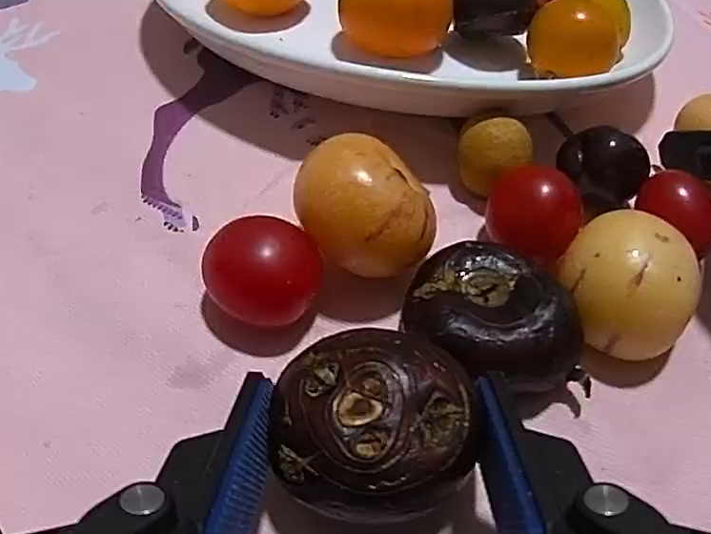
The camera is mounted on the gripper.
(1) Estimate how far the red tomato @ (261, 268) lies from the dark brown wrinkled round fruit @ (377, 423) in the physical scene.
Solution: about 5.4 cm
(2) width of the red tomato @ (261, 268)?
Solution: about 3.0 cm
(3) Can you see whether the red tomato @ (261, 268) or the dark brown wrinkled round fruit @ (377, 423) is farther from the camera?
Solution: the red tomato
